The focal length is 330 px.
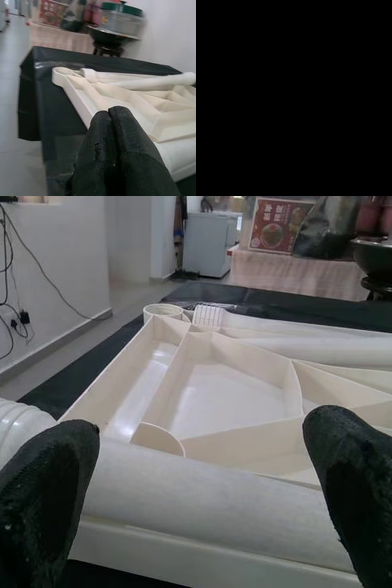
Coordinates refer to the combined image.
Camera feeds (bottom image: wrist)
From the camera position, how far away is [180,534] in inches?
5.78

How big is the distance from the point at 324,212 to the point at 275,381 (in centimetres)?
110.6

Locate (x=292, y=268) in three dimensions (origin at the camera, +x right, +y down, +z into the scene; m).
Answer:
(0.358, -0.461, 1.274)

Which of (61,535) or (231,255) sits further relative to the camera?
(231,255)

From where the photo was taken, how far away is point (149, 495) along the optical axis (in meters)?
0.145

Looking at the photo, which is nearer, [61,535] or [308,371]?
[61,535]

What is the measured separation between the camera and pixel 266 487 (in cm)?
15.0

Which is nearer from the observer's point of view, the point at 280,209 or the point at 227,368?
the point at 227,368

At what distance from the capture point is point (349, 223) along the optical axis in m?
1.209

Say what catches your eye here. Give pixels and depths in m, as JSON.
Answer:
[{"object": "loose leg", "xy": [182, 493], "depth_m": 0.145}]

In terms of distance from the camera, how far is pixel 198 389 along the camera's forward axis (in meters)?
0.312

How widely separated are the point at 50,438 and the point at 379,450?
7.2 centimetres

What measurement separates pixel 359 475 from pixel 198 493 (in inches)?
3.21

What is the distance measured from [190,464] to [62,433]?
0.278 ft

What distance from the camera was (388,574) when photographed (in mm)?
66

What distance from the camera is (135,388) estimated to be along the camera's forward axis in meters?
0.310

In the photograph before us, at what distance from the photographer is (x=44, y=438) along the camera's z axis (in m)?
0.078

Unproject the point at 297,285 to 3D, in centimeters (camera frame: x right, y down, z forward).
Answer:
(38.3, -40.5, 130.1)
